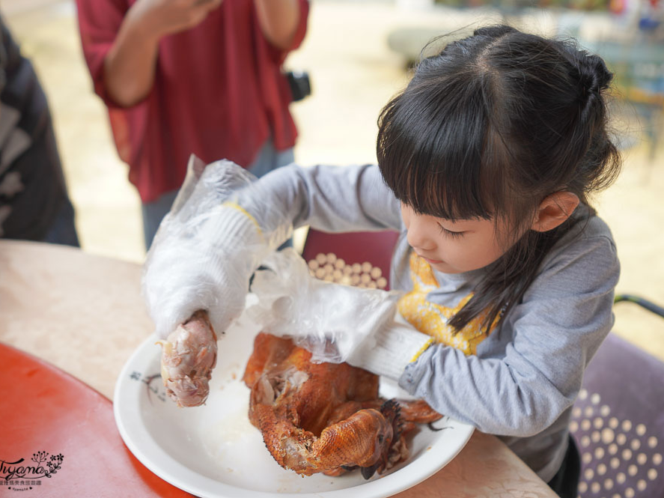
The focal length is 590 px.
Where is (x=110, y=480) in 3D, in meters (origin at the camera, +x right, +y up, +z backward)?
(-0.29, -0.30, -0.77)

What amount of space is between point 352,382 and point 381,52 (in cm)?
602

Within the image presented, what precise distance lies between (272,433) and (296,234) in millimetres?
2507

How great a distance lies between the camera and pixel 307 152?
414 cm

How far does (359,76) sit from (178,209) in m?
4.98

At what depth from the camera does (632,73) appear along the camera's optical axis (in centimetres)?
401

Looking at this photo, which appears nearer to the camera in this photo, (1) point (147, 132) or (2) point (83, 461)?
(2) point (83, 461)

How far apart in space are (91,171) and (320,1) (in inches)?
206

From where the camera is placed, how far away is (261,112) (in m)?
1.56

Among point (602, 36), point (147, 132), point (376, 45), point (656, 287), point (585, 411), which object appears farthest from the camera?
point (376, 45)

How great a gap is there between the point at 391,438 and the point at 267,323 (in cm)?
25

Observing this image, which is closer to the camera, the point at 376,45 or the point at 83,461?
the point at 83,461

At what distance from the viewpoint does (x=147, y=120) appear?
1466mm

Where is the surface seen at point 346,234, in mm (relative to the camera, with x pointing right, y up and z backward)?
(32, 33, -1315)

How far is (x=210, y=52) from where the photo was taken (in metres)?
1.47

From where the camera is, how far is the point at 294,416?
80 centimetres

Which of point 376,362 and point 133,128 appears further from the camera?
point 133,128

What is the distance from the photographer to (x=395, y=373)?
2.73 ft

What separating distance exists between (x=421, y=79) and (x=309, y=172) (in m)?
0.39

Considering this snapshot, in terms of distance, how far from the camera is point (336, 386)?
0.84m

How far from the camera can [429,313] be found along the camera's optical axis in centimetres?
96

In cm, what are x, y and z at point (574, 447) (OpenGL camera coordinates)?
(45, -37, -108)

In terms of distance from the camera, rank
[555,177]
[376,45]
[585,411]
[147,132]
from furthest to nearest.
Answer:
[376,45], [147,132], [585,411], [555,177]
